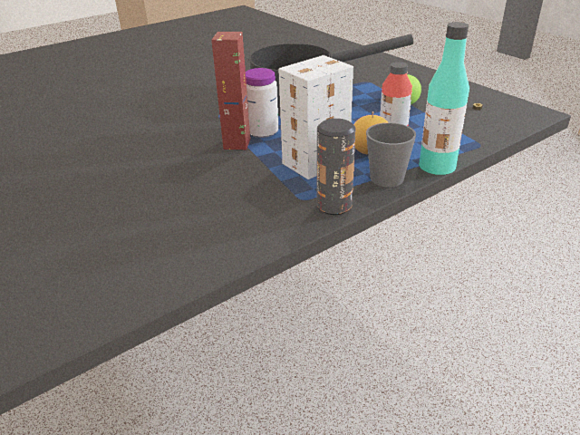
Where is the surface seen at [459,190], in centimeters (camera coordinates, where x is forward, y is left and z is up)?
(232.7, -72.9, 11.5)

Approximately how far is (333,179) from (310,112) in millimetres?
125

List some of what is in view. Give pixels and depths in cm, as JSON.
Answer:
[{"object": "cup", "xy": [389, 155], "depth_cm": 81.3}, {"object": "can", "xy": [334, 166], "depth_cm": 74.4}, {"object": "bottle", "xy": [396, 95], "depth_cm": 95.8}, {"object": "jar", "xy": [262, 102], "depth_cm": 96.4}]

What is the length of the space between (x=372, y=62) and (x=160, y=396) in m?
1.060

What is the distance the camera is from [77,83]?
49.94 inches

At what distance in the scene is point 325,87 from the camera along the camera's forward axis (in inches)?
32.00

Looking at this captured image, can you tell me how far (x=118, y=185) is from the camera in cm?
88.3

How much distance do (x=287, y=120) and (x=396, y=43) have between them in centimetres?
37.5

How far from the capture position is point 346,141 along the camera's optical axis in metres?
0.726

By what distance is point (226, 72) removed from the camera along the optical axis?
891mm

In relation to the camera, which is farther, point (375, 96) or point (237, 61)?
point (375, 96)

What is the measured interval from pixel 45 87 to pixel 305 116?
74.9 centimetres

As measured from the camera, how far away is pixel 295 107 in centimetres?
83.2

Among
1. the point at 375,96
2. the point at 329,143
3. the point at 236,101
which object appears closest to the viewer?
the point at 329,143

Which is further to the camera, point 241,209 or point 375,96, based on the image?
point 375,96

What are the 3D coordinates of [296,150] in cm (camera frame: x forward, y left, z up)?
(87.5, -1.1, 10.8)

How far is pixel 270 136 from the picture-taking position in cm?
101.3

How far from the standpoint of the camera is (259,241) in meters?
0.748
